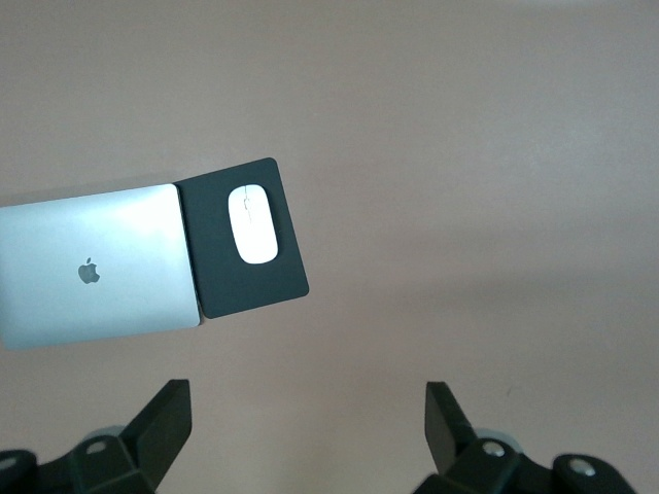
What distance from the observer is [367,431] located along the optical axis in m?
0.61

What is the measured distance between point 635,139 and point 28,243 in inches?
35.16

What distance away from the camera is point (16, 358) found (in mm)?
602

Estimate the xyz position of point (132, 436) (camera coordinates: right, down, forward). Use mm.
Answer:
(-58, 54, 115)

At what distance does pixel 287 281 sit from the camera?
1.934ft

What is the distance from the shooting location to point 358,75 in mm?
561

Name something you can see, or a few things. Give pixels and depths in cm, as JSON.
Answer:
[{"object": "laptop", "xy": [98, 266], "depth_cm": 58.1}]

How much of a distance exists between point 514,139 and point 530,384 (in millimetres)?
368

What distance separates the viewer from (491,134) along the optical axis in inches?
22.40

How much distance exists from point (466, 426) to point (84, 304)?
2.039ft

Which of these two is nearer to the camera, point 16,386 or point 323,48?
point 323,48

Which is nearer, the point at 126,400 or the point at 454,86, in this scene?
the point at 454,86

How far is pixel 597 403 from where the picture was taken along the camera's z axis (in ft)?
1.99

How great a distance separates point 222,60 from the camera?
560mm

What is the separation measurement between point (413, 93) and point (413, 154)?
3.40 inches

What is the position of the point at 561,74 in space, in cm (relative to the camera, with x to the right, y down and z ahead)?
(32.5, -25.1, 56.1)

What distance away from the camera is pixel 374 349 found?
1.968ft
